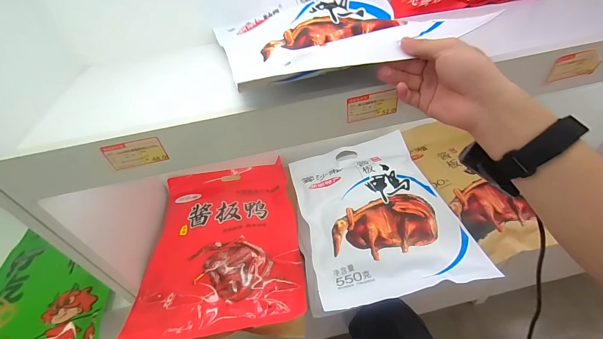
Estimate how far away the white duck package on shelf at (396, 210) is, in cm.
64.0
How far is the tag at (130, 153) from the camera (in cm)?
36.7
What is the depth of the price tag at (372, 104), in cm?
38.0
